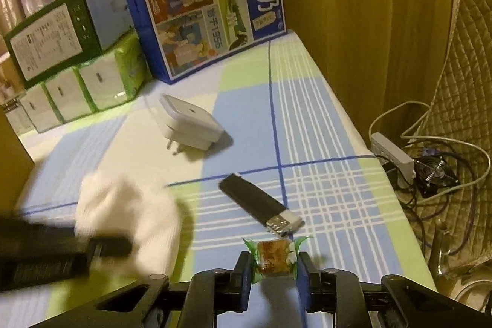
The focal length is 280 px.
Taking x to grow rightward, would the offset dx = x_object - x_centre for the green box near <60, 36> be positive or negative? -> negative
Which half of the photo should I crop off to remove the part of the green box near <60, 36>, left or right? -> left
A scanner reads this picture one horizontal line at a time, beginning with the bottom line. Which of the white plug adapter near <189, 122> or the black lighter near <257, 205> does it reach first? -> the black lighter
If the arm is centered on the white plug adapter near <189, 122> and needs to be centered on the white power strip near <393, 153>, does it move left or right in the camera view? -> right
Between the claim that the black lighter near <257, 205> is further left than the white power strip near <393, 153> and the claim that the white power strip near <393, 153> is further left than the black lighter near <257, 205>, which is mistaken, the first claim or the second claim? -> the second claim
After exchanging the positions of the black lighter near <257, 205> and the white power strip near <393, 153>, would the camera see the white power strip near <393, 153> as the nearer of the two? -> yes
